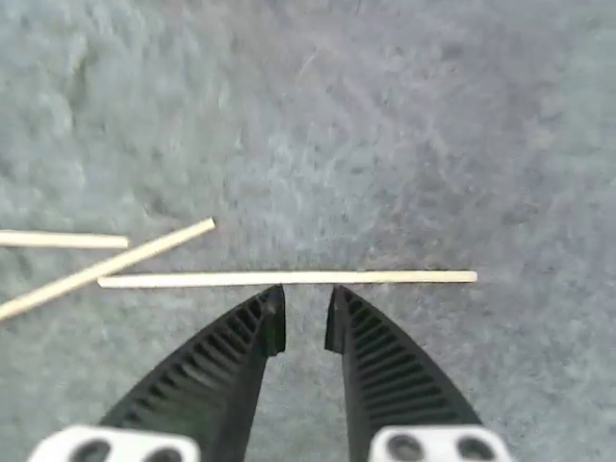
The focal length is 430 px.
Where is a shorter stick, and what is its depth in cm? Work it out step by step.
Pixel: (260, 278)
Opposite edges: (98, 281), (476, 275)
Apparent size = √((476 − 98)² + (281 − 275)²) = 378 px
True size ≈ 19.6 cm
Depth = focal length × true size ÷ apparent size = 430 × 19.6 ÷ 378 = 22.3 cm
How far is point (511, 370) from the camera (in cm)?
24.3
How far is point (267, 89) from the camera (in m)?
0.231
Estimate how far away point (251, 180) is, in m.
0.230
